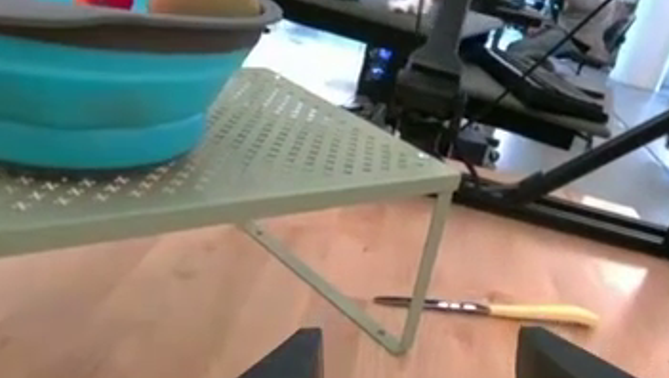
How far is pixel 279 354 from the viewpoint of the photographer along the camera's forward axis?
0.093 meters

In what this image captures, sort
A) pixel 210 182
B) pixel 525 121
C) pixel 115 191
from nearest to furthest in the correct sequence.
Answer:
1. pixel 115 191
2. pixel 210 182
3. pixel 525 121

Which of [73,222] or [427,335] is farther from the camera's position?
[427,335]

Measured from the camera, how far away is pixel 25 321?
410 millimetres

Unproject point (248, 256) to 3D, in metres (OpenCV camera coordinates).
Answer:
(-0.076, 0.061, 0.548)

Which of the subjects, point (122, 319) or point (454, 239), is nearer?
point (122, 319)

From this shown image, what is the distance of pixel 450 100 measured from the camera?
74.3 centimetres

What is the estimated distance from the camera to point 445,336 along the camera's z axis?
0.495m

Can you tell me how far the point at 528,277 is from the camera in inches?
24.87

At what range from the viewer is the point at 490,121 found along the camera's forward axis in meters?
1.157

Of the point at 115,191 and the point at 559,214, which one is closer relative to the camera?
the point at 115,191

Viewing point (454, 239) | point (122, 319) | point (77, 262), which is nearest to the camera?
point (122, 319)

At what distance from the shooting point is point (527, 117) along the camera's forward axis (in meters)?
1.130

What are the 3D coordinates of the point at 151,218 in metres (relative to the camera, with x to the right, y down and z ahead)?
(-0.078, 0.013, 0.268)

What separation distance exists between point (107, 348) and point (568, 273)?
483 mm

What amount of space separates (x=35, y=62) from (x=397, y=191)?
8.23 inches

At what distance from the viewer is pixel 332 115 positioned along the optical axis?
45.8 cm

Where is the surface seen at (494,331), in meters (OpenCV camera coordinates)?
(0.139, 0.123, 0.521)

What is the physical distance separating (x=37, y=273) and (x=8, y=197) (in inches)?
9.38

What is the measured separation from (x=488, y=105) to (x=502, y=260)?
544mm

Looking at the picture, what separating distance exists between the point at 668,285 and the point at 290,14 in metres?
0.887

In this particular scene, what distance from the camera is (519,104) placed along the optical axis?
3.729 feet

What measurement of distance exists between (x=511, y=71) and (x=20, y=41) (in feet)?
3.528
